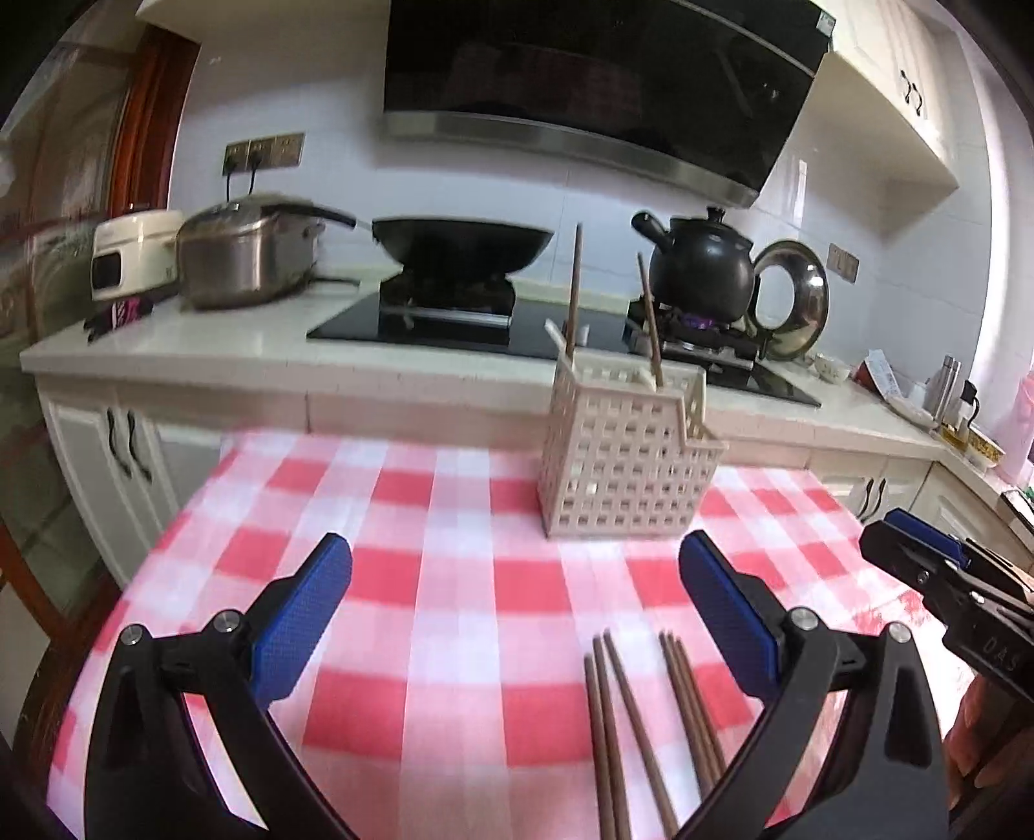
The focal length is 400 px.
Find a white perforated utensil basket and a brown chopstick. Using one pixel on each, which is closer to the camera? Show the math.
White perforated utensil basket: at (630, 456), depth: about 30.3 cm
Brown chopstick: at (626, 693), depth: about 20.5 cm
Compare the depths: 20.5 < 30.3
Closer to the camera: brown chopstick
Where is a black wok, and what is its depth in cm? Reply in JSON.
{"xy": [443, 249], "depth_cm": 53.5}
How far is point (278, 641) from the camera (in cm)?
6.6
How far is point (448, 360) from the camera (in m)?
0.430
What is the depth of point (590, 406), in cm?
28.3
